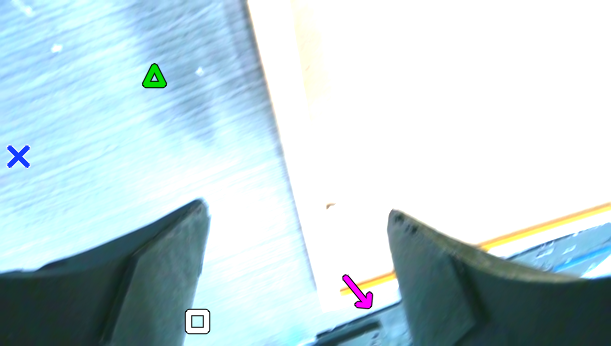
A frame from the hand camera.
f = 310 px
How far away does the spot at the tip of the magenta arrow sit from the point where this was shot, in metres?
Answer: ~0.314 m.
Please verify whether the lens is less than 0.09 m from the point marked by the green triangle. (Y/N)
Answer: N.
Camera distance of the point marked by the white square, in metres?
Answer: ~0.260 m.
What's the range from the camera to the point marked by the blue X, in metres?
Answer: ~0.148 m.
